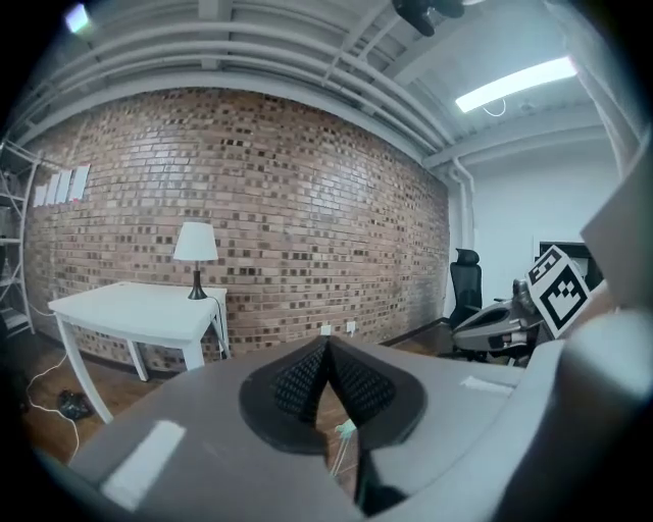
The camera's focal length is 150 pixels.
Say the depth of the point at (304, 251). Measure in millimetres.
1120 millimetres.
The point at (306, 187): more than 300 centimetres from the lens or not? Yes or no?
No.
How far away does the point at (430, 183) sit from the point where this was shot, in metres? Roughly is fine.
1.90 metres.
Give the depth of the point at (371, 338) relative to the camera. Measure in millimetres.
1464 millimetres.
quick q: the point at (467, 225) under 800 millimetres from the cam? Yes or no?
No.
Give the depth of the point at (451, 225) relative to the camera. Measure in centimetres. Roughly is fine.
217 centimetres.
